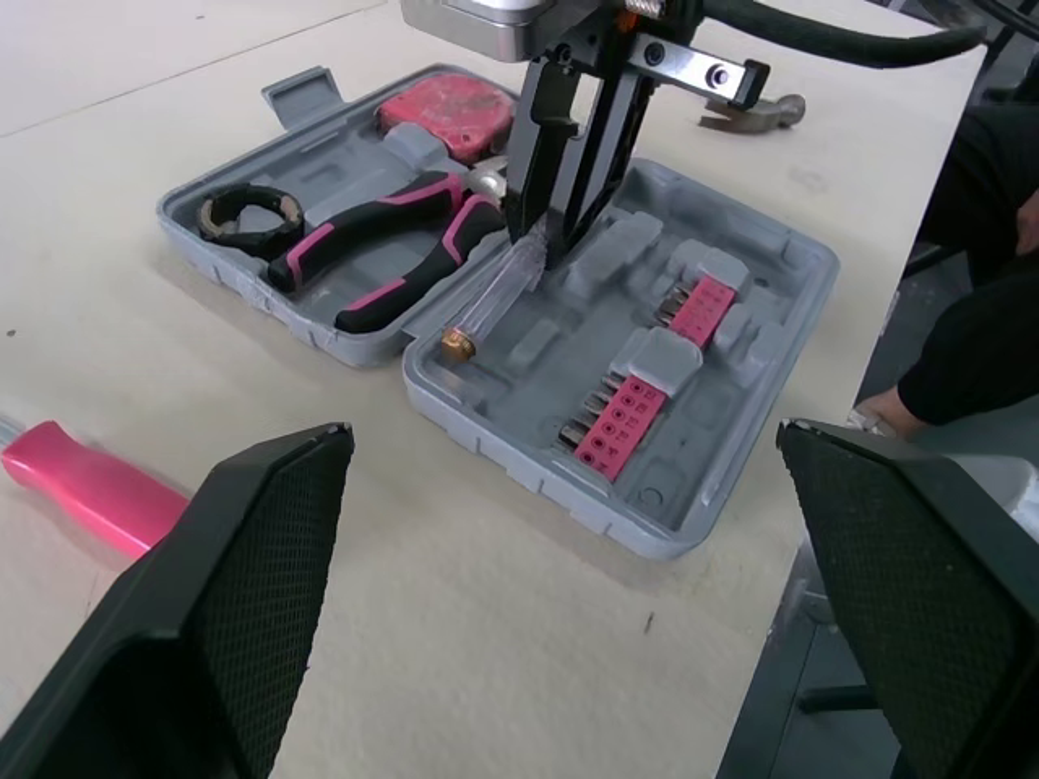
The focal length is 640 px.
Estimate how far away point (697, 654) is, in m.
0.196
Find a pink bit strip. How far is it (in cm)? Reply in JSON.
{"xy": [607, 447], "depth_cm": 21.7}
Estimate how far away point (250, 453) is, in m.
0.079
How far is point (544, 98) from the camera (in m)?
0.215
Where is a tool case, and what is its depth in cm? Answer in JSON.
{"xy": [582, 328], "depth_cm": 26.2}
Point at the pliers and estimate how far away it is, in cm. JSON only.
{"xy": [439, 195], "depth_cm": 28.6}
